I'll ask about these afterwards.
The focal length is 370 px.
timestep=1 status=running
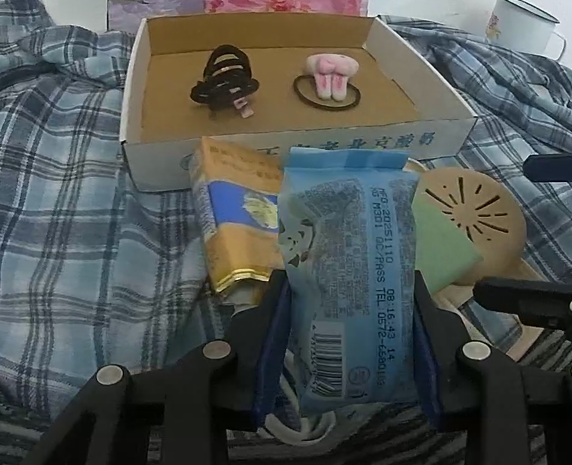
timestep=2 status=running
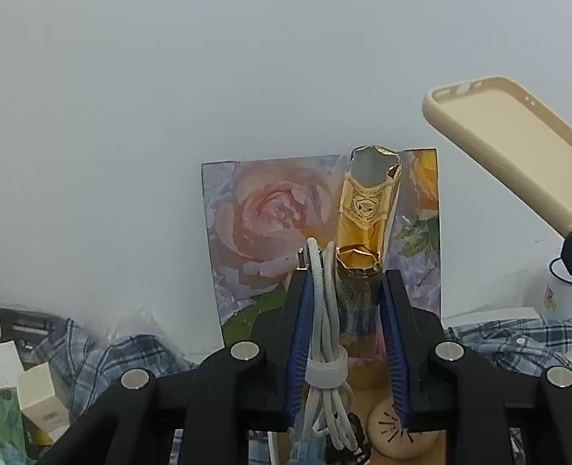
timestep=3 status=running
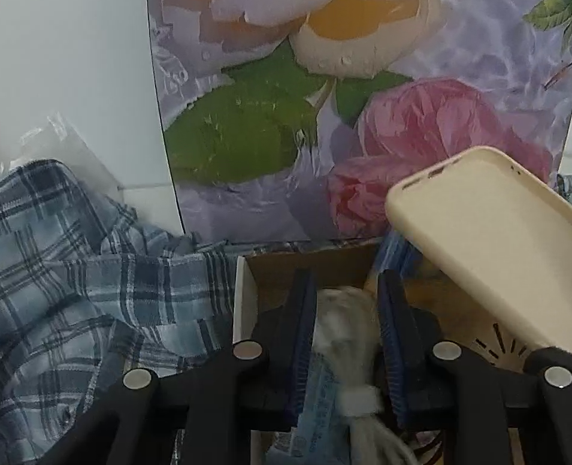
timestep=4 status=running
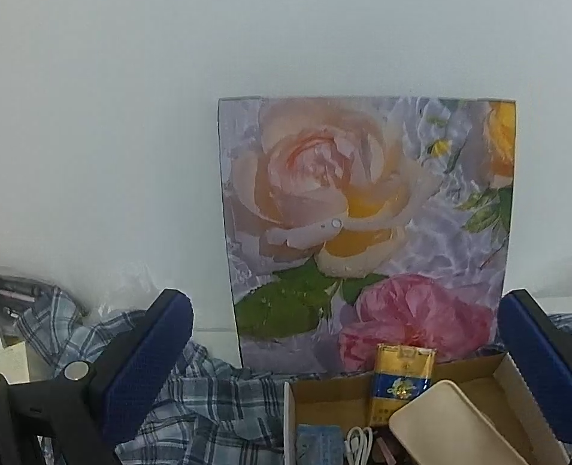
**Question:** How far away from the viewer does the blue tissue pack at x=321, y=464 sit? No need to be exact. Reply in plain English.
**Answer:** From the lens, the blue tissue pack at x=321, y=464 is about 27 cm away.

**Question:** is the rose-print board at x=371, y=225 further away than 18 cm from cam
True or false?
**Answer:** True.

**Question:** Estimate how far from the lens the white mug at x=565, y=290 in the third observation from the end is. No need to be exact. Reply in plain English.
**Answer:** Relative to the camera, the white mug at x=565, y=290 in the third observation from the end sits at a depth of 44 cm.

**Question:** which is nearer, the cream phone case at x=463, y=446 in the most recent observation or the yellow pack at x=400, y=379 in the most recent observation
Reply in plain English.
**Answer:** Between the yellow pack at x=400, y=379 in the most recent observation and the cream phone case at x=463, y=446 in the most recent observation, the nearer to the camera turns out to be the cream phone case.

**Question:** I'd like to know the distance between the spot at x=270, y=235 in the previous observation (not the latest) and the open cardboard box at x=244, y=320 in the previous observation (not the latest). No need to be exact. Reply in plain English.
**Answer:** The spot at x=270, y=235 in the previous observation (not the latest) and the open cardboard box at x=244, y=320 in the previous observation (not the latest) sit about 9 cm from each other.

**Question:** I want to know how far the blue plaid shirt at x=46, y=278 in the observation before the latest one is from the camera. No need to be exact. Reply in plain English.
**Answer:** From where the picture was taken, the blue plaid shirt at x=46, y=278 in the observation before the latest one is about 22 cm away.

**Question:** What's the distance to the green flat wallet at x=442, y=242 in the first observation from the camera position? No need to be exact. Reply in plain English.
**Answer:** The green flat wallet at x=442, y=242 in the first observation is at a depth of 17 cm.

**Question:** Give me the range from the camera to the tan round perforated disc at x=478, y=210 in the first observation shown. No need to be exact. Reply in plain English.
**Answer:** The z-distance from the camera to the tan round perforated disc at x=478, y=210 in the first observation shown is 19 cm.

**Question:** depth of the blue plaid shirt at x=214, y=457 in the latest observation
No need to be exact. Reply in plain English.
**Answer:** The distance between the lens and the blue plaid shirt at x=214, y=457 in the latest observation is 30 cm.

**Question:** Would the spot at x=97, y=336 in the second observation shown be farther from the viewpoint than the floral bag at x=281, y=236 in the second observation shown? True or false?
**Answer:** True.

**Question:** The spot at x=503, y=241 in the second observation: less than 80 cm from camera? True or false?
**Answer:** True.

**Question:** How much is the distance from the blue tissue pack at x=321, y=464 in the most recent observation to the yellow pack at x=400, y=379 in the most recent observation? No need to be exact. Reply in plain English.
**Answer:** Between the blue tissue pack at x=321, y=464 in the most recent observation and the yellow pack at x=400, y=379 in the most recent observation, the distance is 11 cm.

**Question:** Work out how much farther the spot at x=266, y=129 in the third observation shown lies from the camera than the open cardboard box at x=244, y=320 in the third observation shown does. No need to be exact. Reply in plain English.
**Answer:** Depth-wise, the spot at x=266, y=129 in the third observation shown exceeds the open cardboard box at x=244, y=320 in the third observation shown by 3 cm.

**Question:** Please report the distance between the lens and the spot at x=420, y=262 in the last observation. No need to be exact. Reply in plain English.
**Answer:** The photo places the spot at x=420, y=262 in the last observation at a depth of 35 cm.

